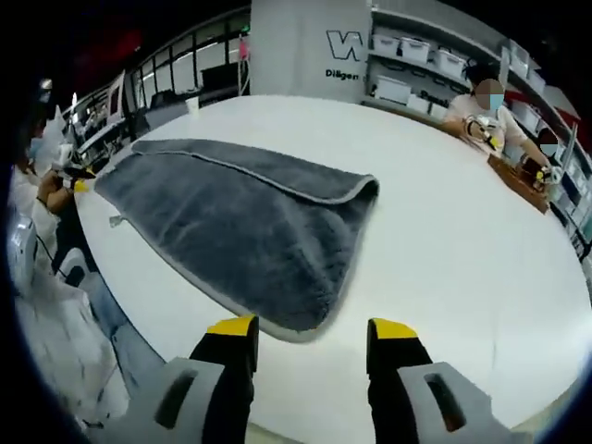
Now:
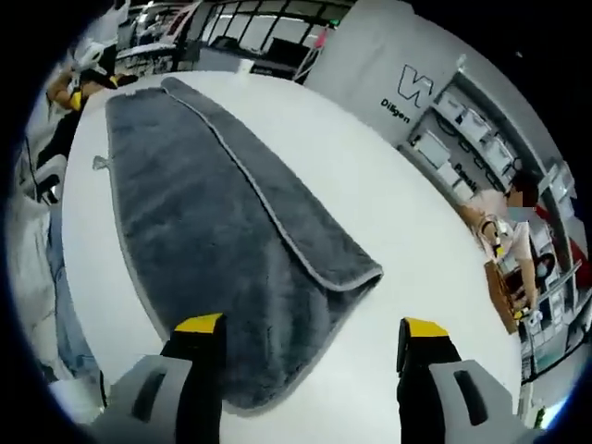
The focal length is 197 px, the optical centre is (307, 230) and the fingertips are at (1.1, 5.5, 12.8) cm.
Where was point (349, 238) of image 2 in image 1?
[337, 170]
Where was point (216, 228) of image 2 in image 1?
[232, 206]
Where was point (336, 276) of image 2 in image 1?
[337, 194]
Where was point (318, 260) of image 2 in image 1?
[318, 190]
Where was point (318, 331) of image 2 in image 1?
[345, 237]
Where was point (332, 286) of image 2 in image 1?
[337, 200]
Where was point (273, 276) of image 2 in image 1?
[289, 217]
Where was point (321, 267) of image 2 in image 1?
[322, 194]
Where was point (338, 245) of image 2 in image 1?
[330, 177]
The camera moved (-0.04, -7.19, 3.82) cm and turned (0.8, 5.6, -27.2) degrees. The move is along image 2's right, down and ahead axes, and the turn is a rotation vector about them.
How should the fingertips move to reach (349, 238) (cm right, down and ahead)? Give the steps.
In image 1: (337, 170)
Lens distortion: small
With the camera's turn undone = (337, 170) rotated by (-0.8, -5.6, 27.2) degrees = (341, 189)
Disparity in y = 189 - 238 = -49 px
Pixels from centre = 189 - 230 = -41 px
Depth = (focal length * move down - pixels from centre * move ahead) / disparity = (197 * (-7.19) - (-41) * 3.82) / (-49) = (-1416.43 - (-156.62)) / (-49) = -1259.81 / (-49) = 25.7 cm
Right of the camera = (x - centre x) * depth / focal length = (349 - 307) * 25.7 / 197 = 5.5 cm
Down from the camera = (y - centre y) * depth / focal length = (238 - 230) * 25.7 / 197 = 1.0 cm
Offset = (right, down, depth) - fingertips = (5.5, 1.0, 25.7) - (1.1, 5.5, 12.8) = (4.4, -4.5, 12.9) cm
Between the fingers? no
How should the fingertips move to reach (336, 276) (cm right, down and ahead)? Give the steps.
In image 1: (337, 194)
Lens distortion: small
With the camera's turn undone = (337, 194) rotated by (-0.8, -5.6, 27.2) degrees = (330, 210)
Disparity in y = 210 - 276 = -66 px
Pixels from centre = 210 - 230 = -20 px
Depth = (focal length * move down - pixels from centre * move ahead) / disparity = (197 * (-7.19) - (-20) * 3.82) / (-66) = (-1416.43 - (-76.4)) / (-66) = -1340.03 / (-66) = 20.3 cm
Right of the camera: about 3.1 cm
Down from the camera: about 4.9 cm
Offset = (right, down, depth) - fingertips = (3.1, 4.9, 20.3) - (1.1, 5.5, 12.8) = (2.0, -0.6, 7.5) cm
Between the fingers? no
